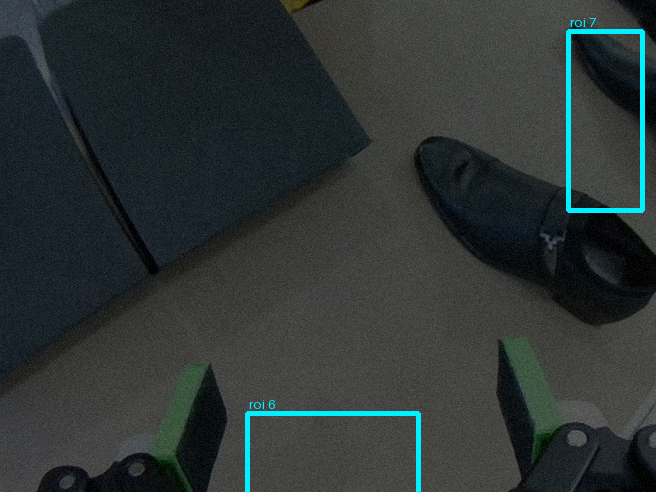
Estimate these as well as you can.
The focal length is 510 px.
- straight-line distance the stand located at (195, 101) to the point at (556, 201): 329 millimetres
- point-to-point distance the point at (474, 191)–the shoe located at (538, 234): 75 millimetres
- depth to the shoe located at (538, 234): 432 millimetres
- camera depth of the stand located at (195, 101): 403 millimetres
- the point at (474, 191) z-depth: 470 millimetres
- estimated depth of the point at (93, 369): 400 millimetres
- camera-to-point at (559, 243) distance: 419 millimetres
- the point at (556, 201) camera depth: 431 millimetres
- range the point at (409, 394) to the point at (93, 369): 276 millimetres
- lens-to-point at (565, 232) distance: 416 millimetres
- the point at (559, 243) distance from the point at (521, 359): 334 millimetres
